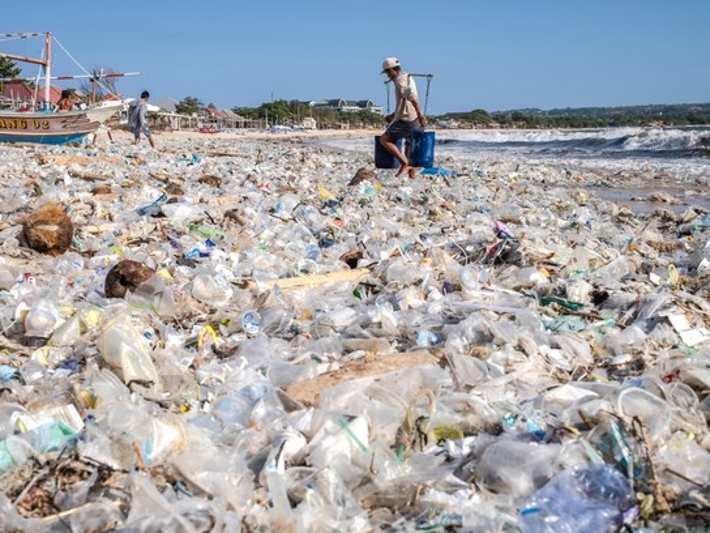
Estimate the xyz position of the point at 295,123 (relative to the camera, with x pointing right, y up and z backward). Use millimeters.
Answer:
(-6628, 15966, -72409)

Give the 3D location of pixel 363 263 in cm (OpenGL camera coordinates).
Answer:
(6, 2, -440)

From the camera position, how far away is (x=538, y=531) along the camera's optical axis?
151 centimetres

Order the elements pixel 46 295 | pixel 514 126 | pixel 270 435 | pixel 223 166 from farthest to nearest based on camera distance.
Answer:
pixel 514 126 → pixel 223 166 → pixel 46 295 → pixel 270 435

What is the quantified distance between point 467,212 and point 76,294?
412cm

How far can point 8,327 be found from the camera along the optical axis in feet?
10.1

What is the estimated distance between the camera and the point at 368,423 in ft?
6.49

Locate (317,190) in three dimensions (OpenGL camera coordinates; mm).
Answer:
(-447, 920, -7803)

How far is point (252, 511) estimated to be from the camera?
1.59 metres

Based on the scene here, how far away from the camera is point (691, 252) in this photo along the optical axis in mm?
4815

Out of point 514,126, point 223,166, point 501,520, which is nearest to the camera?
point 501,520

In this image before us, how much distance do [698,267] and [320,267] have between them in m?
2.48

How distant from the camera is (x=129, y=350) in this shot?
251 centimetres

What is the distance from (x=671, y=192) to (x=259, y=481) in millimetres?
9506

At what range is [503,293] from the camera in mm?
3584

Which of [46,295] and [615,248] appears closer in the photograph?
[46,295]

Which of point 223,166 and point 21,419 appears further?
point 223,166

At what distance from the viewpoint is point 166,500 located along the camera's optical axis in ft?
5.15

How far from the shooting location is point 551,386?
7.72ft

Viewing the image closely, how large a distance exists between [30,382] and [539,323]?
7.14 feet

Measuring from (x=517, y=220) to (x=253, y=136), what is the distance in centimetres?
4075

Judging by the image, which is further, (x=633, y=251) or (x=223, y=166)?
(x=223, y=166)

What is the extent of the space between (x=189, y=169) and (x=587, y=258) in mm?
6832
